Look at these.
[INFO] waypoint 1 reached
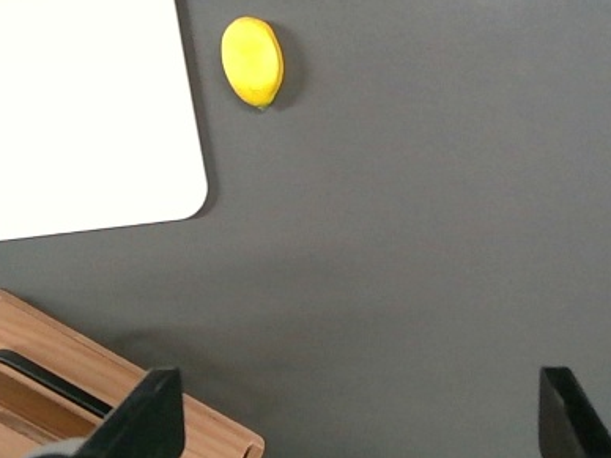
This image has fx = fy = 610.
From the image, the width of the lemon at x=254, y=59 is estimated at 59 millimeters.
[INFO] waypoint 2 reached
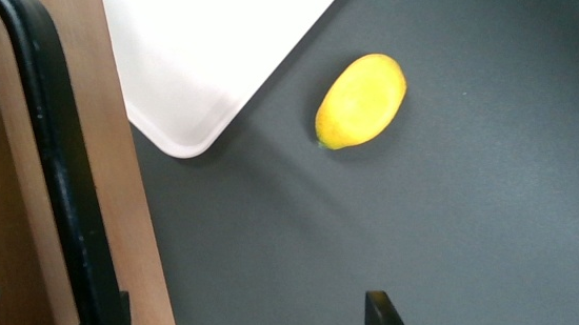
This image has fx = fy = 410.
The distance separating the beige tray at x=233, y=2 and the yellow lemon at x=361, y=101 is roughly 146 millimeters.
